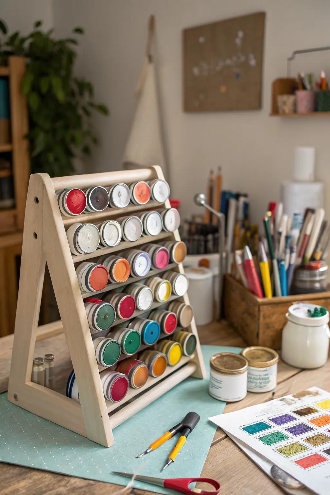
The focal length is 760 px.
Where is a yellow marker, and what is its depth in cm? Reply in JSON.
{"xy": [265, 271], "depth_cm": 140.0}
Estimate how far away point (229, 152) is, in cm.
181.7
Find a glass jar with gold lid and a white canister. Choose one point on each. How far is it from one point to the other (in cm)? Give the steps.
Glass jar with gold lid: pixel (228, 376), depth ~ 122.3 cm
White canister: pixel (201, 293), depth ~ 152.2 cm
Difference in the image plane ~ 12.0 cm
Depth difference = 152.2 - 122.3 = 29.9 cm
Total distance = sqrt(difference in the image plane**2 + depth difference**2) = sqrt(12.0**2 + 29.9**2) = 32.2 cm
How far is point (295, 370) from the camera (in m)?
1.340
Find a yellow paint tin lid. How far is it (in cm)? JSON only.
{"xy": [260, 356], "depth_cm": 129.5}
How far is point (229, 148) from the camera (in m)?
1.815
